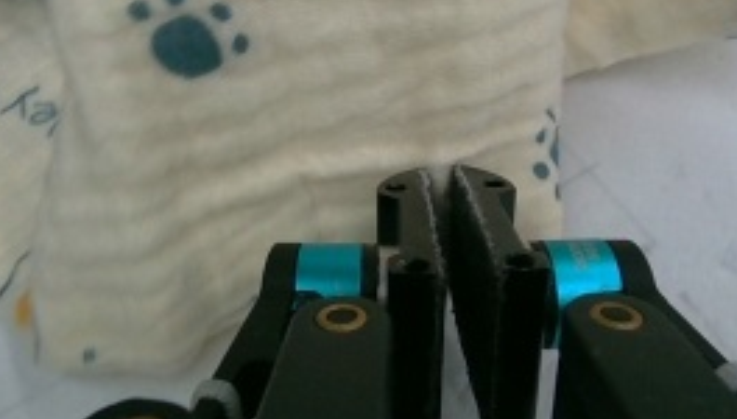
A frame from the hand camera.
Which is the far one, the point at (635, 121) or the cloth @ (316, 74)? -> point at (635, 121)
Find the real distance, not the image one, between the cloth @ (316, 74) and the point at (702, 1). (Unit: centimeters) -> 6.6
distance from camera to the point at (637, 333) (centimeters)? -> 6.4
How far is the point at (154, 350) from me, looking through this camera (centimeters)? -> 9.8
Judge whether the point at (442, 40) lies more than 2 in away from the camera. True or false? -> True.
